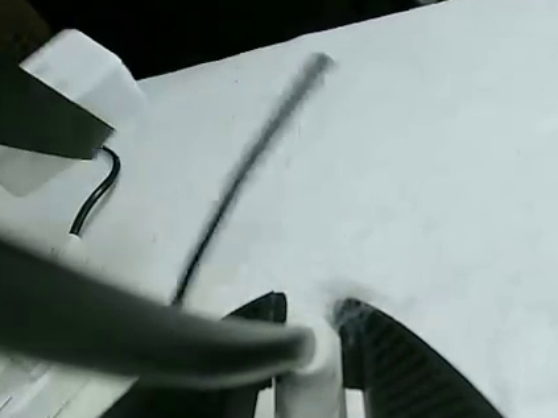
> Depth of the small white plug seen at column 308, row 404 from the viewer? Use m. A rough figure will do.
about 0.12 m
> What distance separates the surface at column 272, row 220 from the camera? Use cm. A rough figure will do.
about 32 cm
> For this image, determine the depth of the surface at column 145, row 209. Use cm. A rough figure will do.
about 37 cm
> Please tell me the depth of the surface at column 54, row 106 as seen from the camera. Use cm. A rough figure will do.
about 19 cm
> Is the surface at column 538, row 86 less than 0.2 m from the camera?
no
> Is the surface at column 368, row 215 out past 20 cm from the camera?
yes
